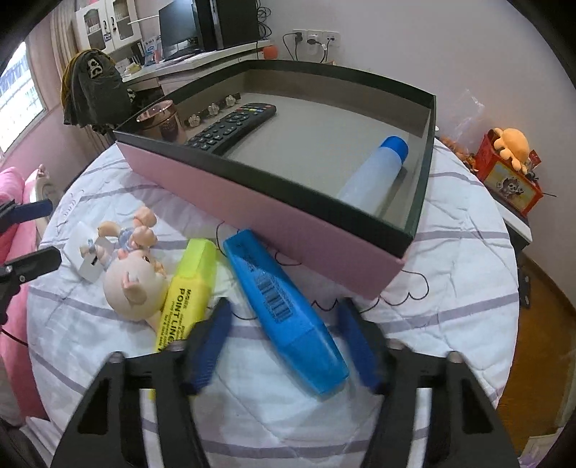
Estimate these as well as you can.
Question: distance from camera to the spot at pixel 322,113?
Answer: Around 230 millimeters.

Question: How far is the spot at pixel 190,362 from where the picture was taken?
Answer: Maybe 68 millimeters.

Question: So how far away from us is the spot at pixel 106,271 in this picture?
Answer: The spot at pixel 106,271 sits about 94 millimeters away.

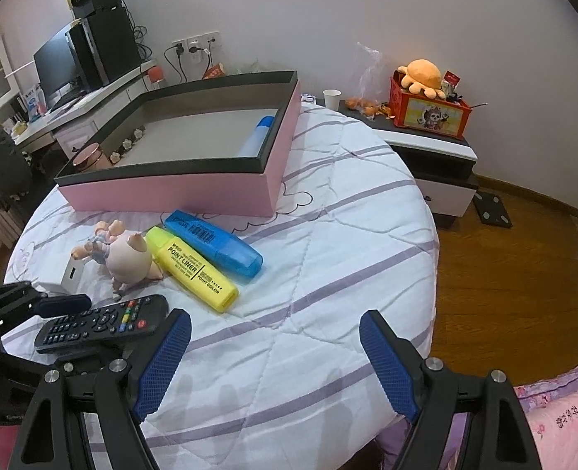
Question: distance from camera to the spot at pixel 275,374?
Answer: Around 135 millimeters.

Question: How far is the spot at pixel 168,169 from where the picture was taken?
Answer: Maybe 190 millimeters.

Question: So how far away from us is the spot at pixel 291,47 in this picture?
Answer: The spot at pixel 291,47 sits about 896 millimeters away.

